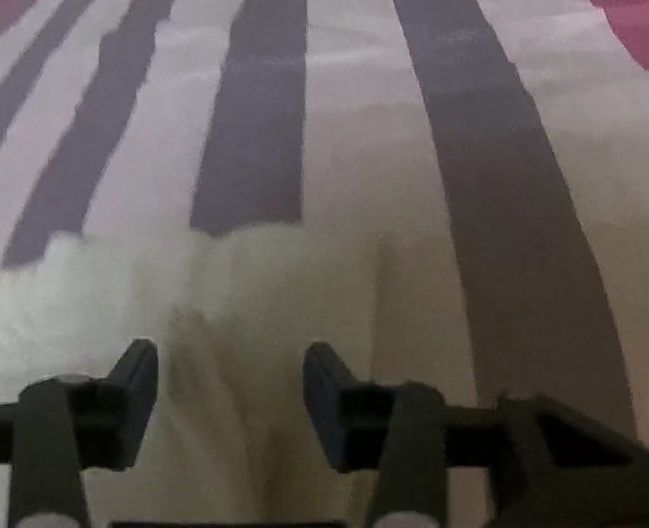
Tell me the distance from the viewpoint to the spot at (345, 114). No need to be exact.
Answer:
27 cm.
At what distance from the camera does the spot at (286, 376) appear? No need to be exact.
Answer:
19 cm.
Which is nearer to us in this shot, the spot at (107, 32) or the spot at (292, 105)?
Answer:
The spot at (292, 105).
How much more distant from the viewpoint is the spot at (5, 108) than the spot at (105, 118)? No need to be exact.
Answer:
5 cm.
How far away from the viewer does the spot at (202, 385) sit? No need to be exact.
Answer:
19 cm.
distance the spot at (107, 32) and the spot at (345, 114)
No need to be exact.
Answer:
25 cm.
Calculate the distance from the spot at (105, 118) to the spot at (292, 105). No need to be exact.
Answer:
12 cm.
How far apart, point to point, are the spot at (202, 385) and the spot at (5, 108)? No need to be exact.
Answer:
31 cm.
